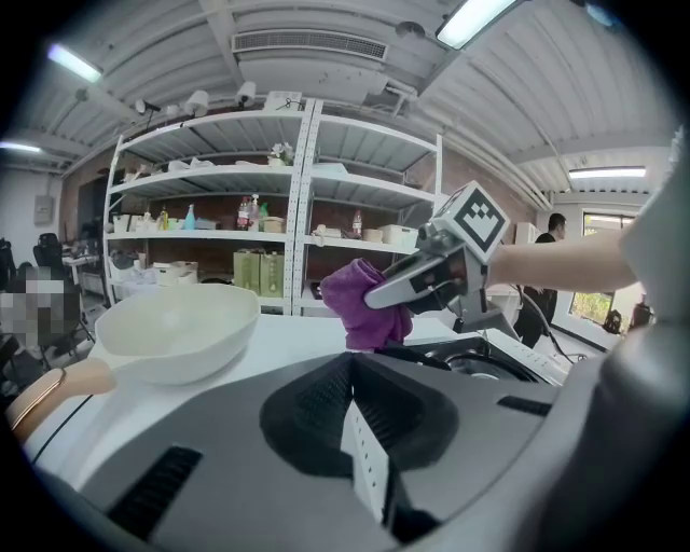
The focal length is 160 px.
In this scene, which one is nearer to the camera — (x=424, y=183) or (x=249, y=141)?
(x=249, y=141)

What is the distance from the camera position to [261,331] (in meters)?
0.34

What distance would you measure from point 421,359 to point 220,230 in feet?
4.24

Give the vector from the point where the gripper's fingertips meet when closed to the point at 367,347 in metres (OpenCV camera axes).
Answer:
(0.018, 0.044, 0.098)

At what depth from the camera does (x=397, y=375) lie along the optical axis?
2.95 inches

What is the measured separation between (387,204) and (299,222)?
0.96 meters

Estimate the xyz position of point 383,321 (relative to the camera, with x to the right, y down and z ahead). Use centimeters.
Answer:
(4.5, 5.9, 20.0)

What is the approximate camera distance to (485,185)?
1952mm

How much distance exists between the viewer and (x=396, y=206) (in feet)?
5.06

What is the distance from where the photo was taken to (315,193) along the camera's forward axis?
4.540 feet

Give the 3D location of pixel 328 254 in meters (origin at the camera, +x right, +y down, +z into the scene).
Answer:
(-0.203, -0.218, 1.679)

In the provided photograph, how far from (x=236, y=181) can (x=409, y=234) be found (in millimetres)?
1397

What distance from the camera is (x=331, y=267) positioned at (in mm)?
1714

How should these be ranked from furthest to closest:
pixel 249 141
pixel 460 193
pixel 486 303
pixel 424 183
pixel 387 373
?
pixel 424 183 > pixel 249 141 > pixel 486 303 > pixel 460 193 > pixel 387 373

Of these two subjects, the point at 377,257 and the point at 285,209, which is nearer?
the point at 285,209

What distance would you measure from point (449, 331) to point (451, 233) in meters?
0.41

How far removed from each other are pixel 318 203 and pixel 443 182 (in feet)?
5.45

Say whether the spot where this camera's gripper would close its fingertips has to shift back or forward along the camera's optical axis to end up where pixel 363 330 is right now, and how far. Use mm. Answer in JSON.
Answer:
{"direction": "forward", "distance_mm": 98}

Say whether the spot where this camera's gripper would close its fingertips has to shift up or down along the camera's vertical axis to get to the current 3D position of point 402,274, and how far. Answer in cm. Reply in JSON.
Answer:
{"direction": "up", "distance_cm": 5.5}

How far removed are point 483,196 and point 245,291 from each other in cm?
45.3

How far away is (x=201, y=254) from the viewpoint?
55.44 inches

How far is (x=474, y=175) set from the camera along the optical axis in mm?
1876

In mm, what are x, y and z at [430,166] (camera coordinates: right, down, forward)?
(1049, -1386, 1705)

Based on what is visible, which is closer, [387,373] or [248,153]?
[387,373]

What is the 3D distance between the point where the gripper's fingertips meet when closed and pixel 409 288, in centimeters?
9.4

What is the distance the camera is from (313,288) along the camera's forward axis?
4.103ft

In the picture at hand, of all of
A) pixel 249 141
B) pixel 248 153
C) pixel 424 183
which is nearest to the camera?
pixel 249 141
